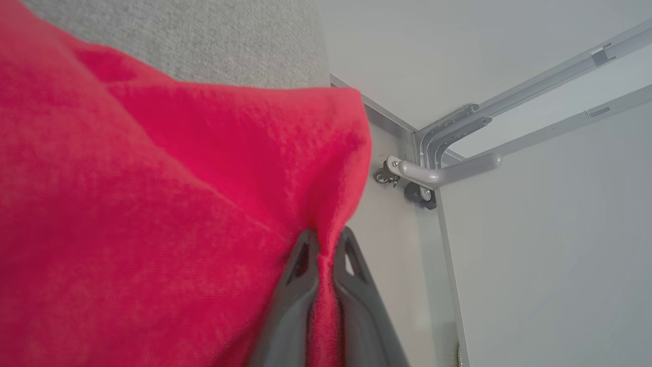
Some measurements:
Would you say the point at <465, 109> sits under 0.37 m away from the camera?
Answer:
no
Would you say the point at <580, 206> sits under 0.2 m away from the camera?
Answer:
no
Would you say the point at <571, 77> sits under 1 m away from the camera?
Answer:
yes
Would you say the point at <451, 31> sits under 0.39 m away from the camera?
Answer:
no
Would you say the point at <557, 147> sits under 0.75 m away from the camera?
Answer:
yes
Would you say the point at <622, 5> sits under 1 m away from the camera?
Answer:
yes
